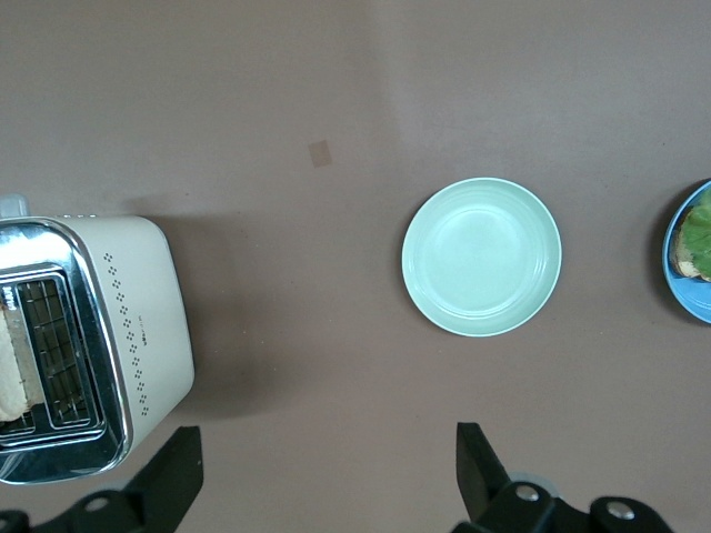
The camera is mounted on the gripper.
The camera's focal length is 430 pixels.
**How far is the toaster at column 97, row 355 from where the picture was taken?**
About 0.391 m

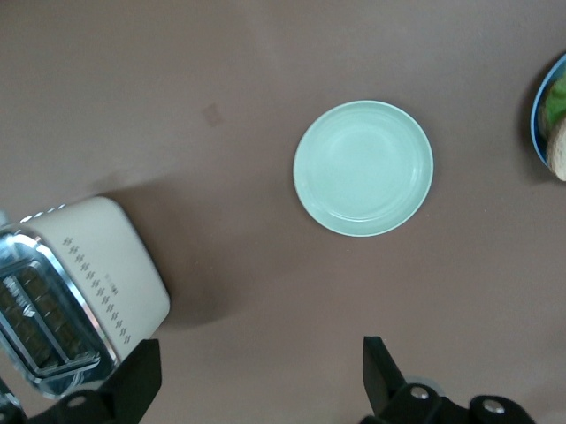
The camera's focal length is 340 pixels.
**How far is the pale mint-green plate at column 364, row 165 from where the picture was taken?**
About 0.513 m

